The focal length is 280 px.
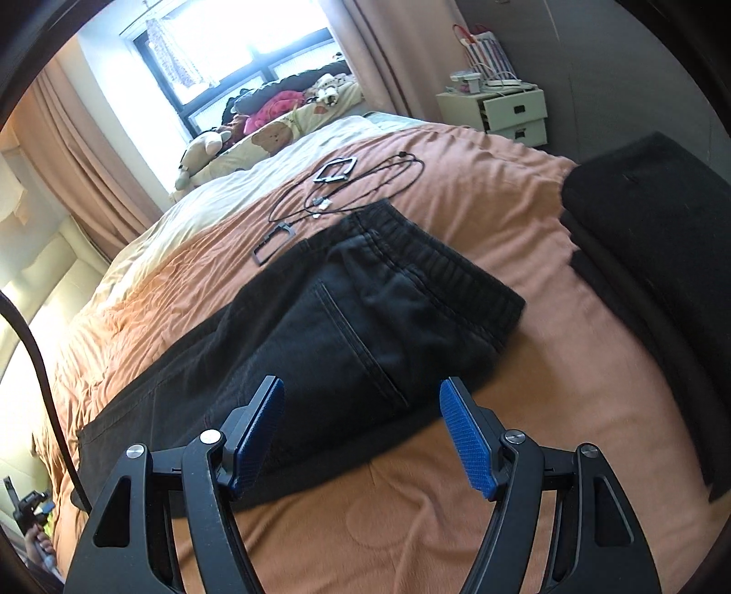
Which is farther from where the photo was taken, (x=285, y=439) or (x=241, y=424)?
(x=285, y=439)

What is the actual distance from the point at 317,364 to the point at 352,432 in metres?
0.06

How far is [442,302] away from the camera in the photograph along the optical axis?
0.690 feet

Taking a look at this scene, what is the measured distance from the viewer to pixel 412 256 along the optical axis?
23.5 centimetres

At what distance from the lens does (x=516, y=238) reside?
28.2 cm

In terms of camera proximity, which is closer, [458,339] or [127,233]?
[458,339]

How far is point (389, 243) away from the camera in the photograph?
25.4 cm

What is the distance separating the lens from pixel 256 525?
7.40 inches

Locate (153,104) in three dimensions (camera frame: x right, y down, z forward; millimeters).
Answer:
(-1194, -1162, 1016)

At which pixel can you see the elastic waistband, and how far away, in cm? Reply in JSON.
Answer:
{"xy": [438, 265], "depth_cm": 21.9}

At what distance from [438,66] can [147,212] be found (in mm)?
1571

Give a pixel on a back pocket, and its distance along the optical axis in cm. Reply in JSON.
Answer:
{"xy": [360, 338], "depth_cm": 21.6}

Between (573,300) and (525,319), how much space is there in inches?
2.18

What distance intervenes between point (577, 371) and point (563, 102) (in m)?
1.47

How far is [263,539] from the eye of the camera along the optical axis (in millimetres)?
176

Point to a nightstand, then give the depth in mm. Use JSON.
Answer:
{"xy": [507, 112], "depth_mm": 959}

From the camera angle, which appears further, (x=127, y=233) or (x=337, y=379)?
(x=127, y=233)

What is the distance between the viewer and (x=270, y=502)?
0.660 ft

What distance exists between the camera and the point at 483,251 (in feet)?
0.96

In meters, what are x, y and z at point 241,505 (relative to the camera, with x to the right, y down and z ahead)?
(-0.113, 0.190, 0.207)
